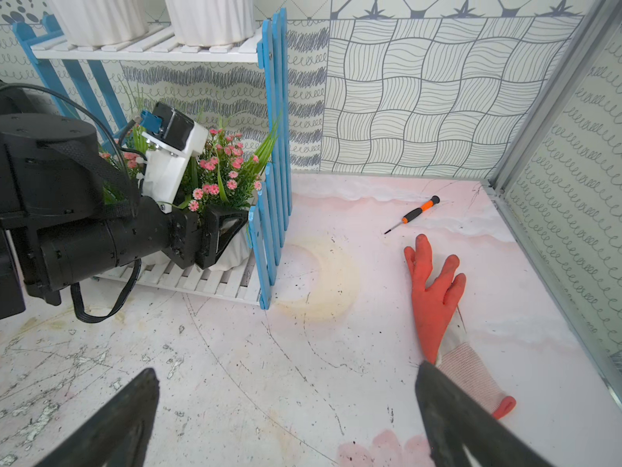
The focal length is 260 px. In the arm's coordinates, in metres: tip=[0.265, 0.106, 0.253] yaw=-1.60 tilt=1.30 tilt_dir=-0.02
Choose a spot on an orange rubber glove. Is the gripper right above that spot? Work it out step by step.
Orange rubber glove: pixel (435, 293)
Going straight down, the gripper lands: below the picture
Offset right in the picture ≈ 0.197 m
Offset up in the picture ≈ 0.174 m
Picture right, in the arm's axes = (cos(yaw), sin(yaw)) = (cos(-1.60), sin(-1.60)) = (-0.029, -1.000)
Picture up, in the arm's axes = (-sin(yaw), cos(yaw)) = (1.000, -0.029)
Move = offset right × picture right + offset up × picture up = 0.197 × (-0.029, -1.000) + 0.174 × (1.000, -0.029) = (0.168, -0.202) m
New position = tip + move = (0.265, 0.106) + (0.168, -0.202) = (0.433, -0.096) m
Distance to move = √(0.168² + (-0.202)²) = 0.263 m
Lined up (within 0.02 m)? 0.263 ≥ 0.02, so no
